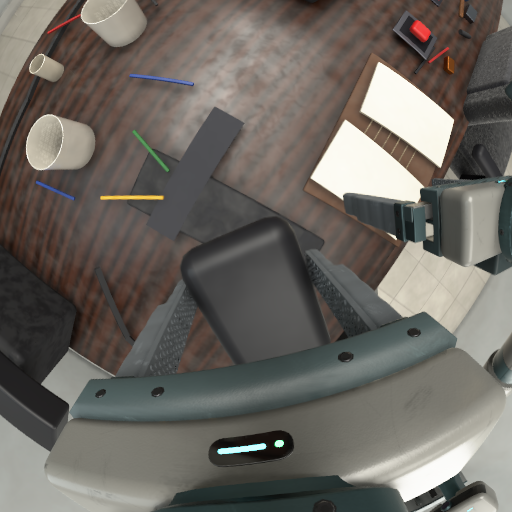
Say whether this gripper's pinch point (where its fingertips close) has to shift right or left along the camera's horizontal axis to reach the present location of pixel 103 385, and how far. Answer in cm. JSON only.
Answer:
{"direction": "left", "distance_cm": 5.1}

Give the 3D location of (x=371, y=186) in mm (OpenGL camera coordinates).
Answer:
(264, 159, -524)

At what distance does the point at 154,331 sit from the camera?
0.126 metres

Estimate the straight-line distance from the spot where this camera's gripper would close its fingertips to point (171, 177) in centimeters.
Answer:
39.3

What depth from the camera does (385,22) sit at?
0.418 meters

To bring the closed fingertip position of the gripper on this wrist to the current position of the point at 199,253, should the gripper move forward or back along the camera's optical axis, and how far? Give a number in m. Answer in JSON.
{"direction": "back", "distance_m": 0.036}

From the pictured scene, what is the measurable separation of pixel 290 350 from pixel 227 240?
10.4 centimetres

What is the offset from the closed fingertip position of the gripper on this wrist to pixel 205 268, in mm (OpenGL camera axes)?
(-29, 9, 39)

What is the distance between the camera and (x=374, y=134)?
1.658 feet

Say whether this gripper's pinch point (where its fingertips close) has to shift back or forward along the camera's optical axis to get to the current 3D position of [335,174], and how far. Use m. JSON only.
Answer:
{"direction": "forward", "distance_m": 0.306}

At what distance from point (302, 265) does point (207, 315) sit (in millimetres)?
79

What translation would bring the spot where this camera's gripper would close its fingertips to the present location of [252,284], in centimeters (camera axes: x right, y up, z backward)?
(0.2, -0.2, 3.3)

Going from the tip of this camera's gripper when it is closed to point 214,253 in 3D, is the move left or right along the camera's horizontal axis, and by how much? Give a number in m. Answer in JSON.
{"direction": "left", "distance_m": 0.023}

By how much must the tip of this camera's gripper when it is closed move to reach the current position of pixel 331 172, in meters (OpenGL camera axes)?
(0.168, 0.198, -0.304)

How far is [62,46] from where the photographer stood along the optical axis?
38.4 centimetres

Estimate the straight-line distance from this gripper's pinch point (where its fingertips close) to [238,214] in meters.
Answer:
0.349

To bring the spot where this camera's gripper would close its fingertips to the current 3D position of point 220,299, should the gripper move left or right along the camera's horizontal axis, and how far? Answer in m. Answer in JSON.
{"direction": "left", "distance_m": 0.020}

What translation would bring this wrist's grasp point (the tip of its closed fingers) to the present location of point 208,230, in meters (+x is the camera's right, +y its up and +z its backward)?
(-0.099, 0.073, -0.337)

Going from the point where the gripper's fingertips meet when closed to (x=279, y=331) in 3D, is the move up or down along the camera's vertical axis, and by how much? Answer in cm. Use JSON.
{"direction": "down", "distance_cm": 4.1}

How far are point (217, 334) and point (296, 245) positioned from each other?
0.093m
